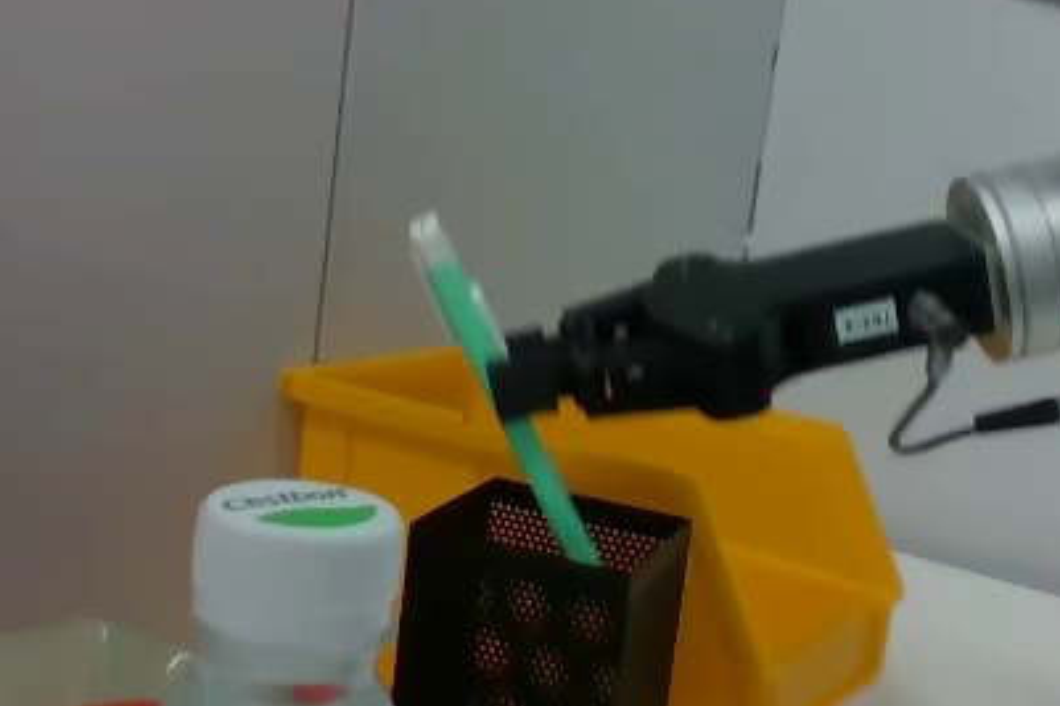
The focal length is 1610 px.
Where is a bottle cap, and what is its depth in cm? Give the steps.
Location: (297, 556)
Edges: (194, 554), (399, 572)
Size in the image = √((399 − 194)² + (572 − 554)²) = 206 px
Actual size ≈ 3.0 cm
Distance = focal length × actual size / size in the image = 1610 × 3.0 / 206 = 23.4 cm
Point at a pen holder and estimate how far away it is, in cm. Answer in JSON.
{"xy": [532, 654], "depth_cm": 47.7}
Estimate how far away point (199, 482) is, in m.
0.601
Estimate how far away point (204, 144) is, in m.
0.570
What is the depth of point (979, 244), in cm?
45.6
